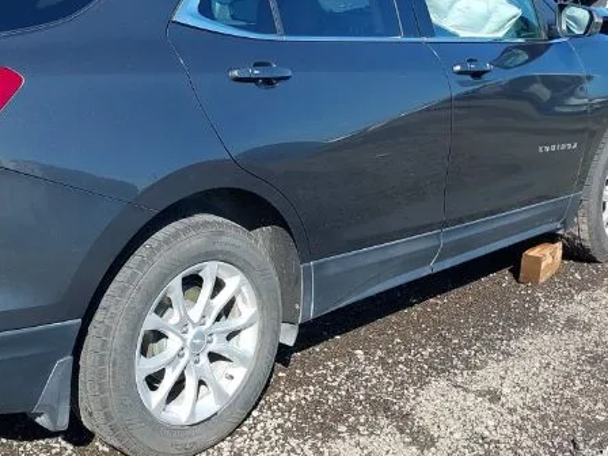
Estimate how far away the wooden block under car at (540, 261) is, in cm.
465.2
